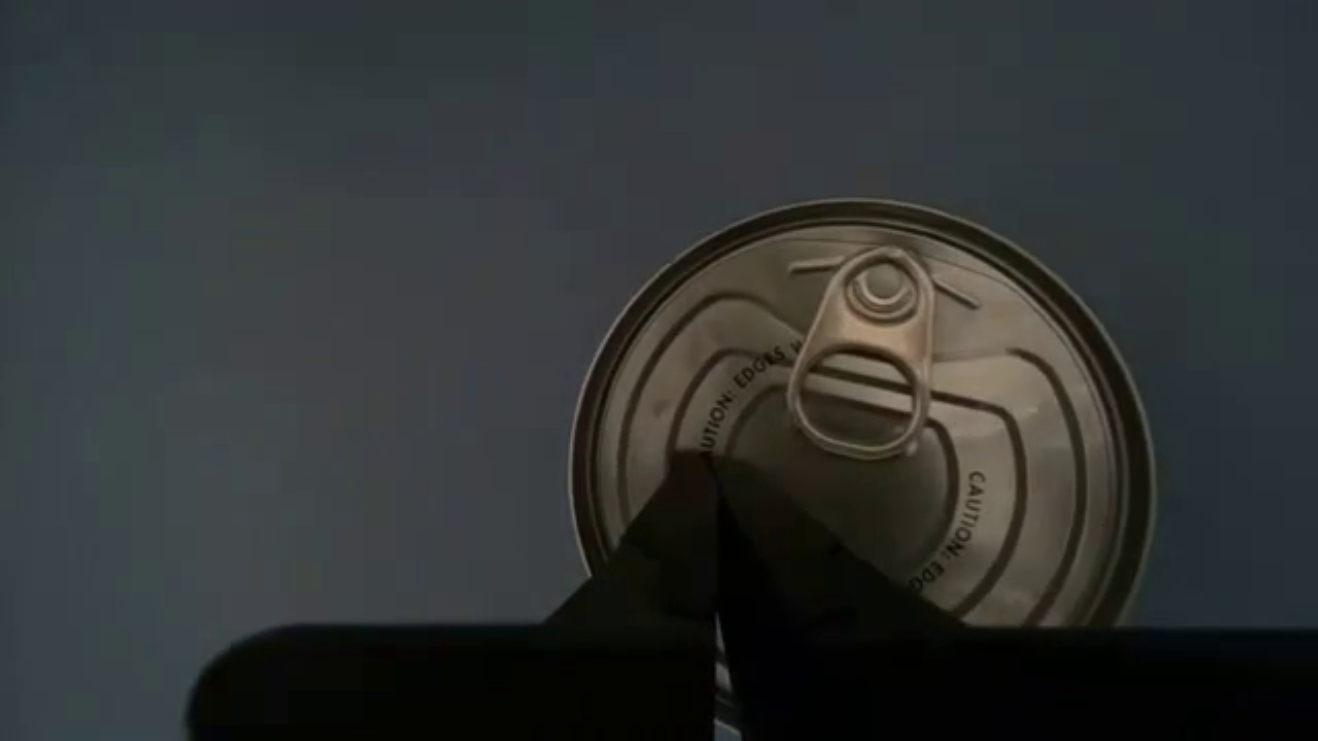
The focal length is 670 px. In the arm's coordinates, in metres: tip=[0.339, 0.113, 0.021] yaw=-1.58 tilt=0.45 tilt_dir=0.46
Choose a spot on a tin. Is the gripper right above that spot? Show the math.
Tin: at (1003, 521)
Where the gripper would land: (741, 477)
Offset right in the picture ≈ 0.047 m
Offset up in the picture ≈ -0.007 m
Picture right, in the arm's axes = (cos(yaw), sin(yaw)) = (cos(-1.58), sin(-1.58)) = (-0.009, -1.000)
Picture up, in the arm's axes = (-sin(yaw), cos(yaw)) = (1.000, -0.009)
Move = offset right × picture right + offset up × picture up = 0.047 × (-0.009, -1.000) + (-0.007) × (1.000, -0.009) = (-0.007, -0.047) m
Goal = tip + move = (0.339, 0.113) + (-0.007, -0.047) = (0.332, 0.066) m
Distance to move = √((-0.007)² + (-0.047)²) = 0.048 m
Lined up (within 0.02 m)? 0.048 ≥ 0.02, so no
